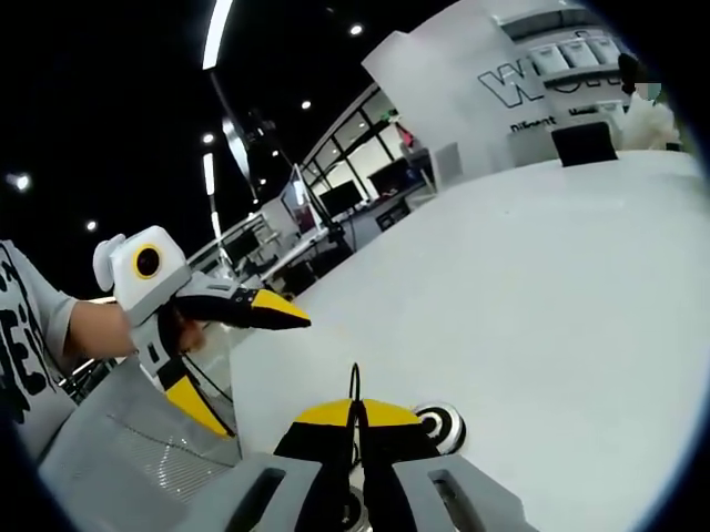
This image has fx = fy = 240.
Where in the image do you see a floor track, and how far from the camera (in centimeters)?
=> I don't see the floor track anywhere in the frame.
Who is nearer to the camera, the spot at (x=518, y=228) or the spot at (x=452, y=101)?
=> The spot at (x=518, y=228)
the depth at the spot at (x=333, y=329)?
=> 36.4 centimeters
